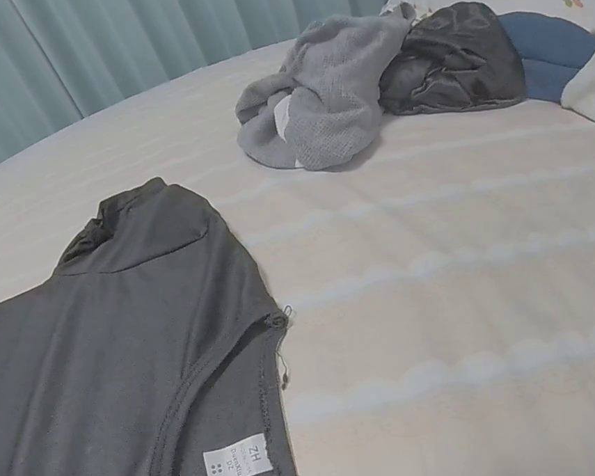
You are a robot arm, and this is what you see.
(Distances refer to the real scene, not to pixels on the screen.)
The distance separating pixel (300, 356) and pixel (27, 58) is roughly 68.5 inches.
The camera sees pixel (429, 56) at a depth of 16.9 inches.
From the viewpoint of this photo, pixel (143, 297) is 10.1 inches away.
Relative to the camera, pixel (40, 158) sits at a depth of 34.7 inches.
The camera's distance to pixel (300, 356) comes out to 7.7 inches.
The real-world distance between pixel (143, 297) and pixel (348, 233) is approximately 6.4 inches.
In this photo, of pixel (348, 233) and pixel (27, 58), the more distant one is pixel (27, 58).
